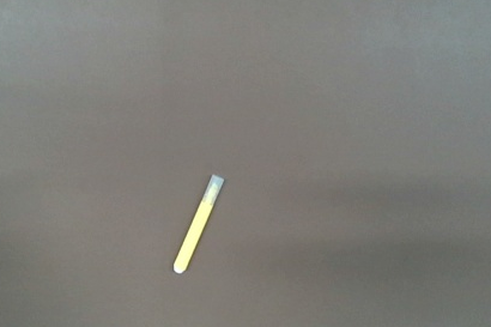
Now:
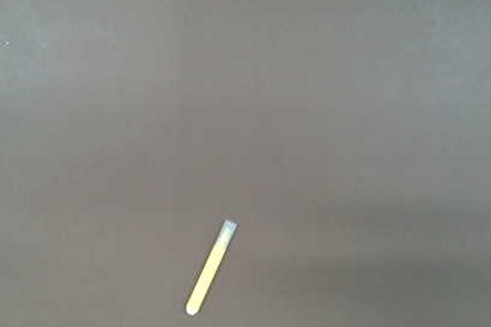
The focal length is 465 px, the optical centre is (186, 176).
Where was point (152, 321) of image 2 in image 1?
[139, 280]
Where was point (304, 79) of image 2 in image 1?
[293, 24]
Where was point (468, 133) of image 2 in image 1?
[464, 79]
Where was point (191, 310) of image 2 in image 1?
[178, 269]
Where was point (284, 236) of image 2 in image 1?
[273, 190]
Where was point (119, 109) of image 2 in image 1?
[98, 60]
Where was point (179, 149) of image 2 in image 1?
[162, 101]
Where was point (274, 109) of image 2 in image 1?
[261, 57]
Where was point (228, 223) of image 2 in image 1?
[215, 178]
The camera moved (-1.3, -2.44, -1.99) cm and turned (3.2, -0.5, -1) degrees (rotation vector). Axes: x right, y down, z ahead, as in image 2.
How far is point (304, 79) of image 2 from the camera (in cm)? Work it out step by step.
In image 1: (293, 24)
Lens distortion: small
Without the rotation = (293, 24) rotated by (-3.2, 0.5, 1) degrees = (298, 54)
Shift in y = 54 − 79 = -25 px
Pixels from centre = 54 − 176 = -122 px
Depth = (focal length × move down − pixels from centre × move ahead) / shift = (465 × (-2.44) − (-122) × (-1.99)) / (-25) = (-1134.6 − 242.78) / (-25) = -1377.38 / (-25) = 55.1 cm
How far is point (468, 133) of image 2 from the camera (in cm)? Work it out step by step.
In image 1: (464, 79)
Lens distortion: small
Without the rotation = (464, 79) rotated by (-3.2, 0.5, 1) degrees = (468, 110)
Shift in y = 110 − 133 = -23 px
Pixels from centre = 110 − 176 = -66 px
Depth = (focal length × move down − pixels from centre × move ahead) / shift = (465 × (-2.44) − (-66) × (-1.99)) / (-23) = (-1134.6 − 131.34) / (-23) = -1265.94 / (-23) = 55.0 cm
